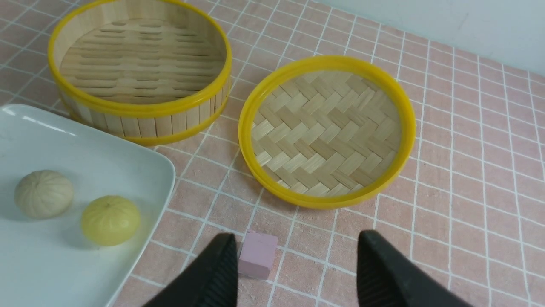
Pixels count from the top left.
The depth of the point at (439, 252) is 18.5 inches.
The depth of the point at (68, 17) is 20.1 inches.
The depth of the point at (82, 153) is 18.3 inches.
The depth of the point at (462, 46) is 28.9 inches.
